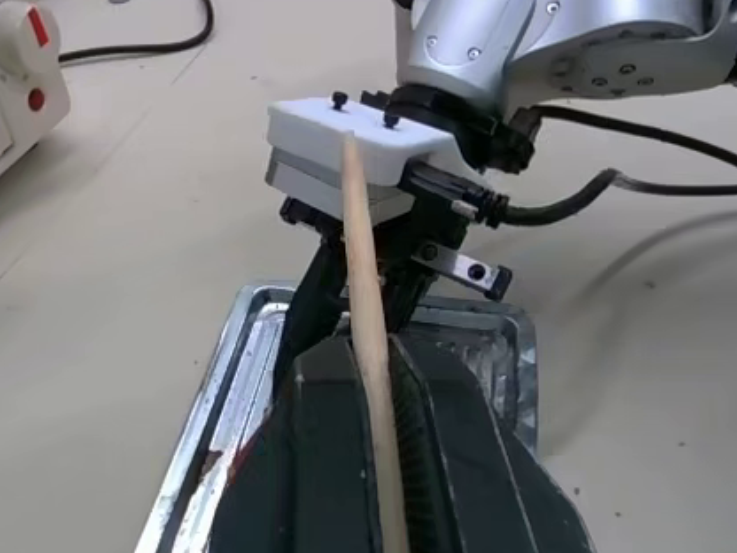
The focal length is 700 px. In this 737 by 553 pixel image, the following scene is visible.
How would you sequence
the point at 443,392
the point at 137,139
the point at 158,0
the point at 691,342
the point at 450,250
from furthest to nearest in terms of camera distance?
the point at 158,0 > the point at 137,139 > the point at 691,342 > the point at 450,250 > the point at 443,392

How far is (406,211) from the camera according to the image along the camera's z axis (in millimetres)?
250

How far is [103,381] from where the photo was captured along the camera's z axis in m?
0.305

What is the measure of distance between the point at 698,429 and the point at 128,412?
0.773ft

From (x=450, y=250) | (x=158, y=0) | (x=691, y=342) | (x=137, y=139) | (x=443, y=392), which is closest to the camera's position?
(x=443, y=392)

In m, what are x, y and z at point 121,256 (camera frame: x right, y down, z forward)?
(-0.134, -0.011, 0.368)

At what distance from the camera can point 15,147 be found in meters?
0.374

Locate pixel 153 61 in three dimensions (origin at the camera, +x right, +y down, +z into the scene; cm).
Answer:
(-16.1, -16.0, 51.5)

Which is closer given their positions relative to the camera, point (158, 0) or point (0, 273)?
point (0, 273)

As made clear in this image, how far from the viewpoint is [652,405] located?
0.290 meters

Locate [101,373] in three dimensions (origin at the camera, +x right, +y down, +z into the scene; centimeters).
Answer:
(-12.3, 4.4, 31.0)

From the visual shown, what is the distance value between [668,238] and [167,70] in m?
0.354

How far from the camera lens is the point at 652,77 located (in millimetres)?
274

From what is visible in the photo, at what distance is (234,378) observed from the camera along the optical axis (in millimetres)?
298

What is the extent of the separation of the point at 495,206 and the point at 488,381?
3.41 inches

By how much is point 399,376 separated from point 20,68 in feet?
1.119

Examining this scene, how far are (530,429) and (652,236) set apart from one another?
5.71 inches

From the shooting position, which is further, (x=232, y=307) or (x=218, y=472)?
(x=232, y=307)

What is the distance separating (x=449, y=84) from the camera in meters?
0.265

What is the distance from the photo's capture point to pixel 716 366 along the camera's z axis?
1.002 ft

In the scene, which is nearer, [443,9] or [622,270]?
[443,9]

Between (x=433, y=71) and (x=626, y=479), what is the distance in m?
0.170

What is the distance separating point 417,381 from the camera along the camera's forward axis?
78 millimetres
